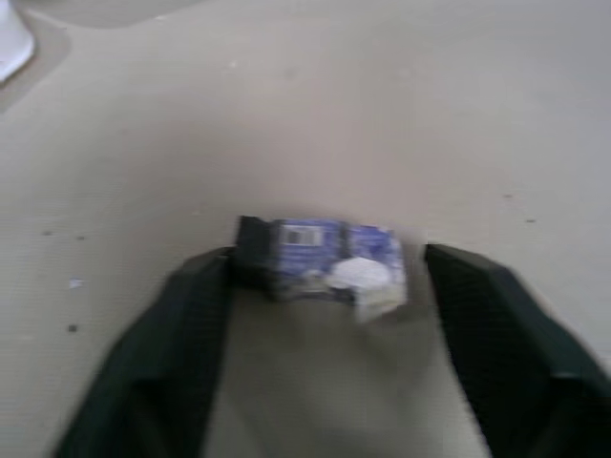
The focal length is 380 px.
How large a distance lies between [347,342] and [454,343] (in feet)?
0.085

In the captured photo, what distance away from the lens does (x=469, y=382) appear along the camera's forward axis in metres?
0.077

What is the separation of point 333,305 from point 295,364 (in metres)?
0.018

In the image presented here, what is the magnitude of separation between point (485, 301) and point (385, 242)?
28 millimetres

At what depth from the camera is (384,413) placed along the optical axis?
85 millimetres

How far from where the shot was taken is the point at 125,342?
0.064m

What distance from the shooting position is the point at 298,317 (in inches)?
3.86

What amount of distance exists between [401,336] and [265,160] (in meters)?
0.069

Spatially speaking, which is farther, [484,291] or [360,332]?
[360,332]

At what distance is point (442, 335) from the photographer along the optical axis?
0.095 m

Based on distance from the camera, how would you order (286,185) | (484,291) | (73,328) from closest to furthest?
(484,291) → (73,328) → (286,185)

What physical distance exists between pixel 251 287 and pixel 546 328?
0.065m

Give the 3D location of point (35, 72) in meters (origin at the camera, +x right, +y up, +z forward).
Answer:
(-0.109, 0.064, 0.153)

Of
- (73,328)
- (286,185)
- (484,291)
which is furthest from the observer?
(286,185)

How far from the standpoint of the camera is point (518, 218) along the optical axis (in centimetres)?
11.4

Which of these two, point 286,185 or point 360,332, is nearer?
point 360,332

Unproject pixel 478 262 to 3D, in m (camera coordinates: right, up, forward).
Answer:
(0.039, -0.008, 0.082)

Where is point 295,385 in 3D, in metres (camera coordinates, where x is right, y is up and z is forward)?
(-0.001, -0.038, 0.090)

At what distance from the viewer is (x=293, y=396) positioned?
0.088 m

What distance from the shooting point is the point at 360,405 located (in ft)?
0.283

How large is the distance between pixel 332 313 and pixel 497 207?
6.3 cm

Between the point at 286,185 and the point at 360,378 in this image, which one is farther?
the point at 286,185

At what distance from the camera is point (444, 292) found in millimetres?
91
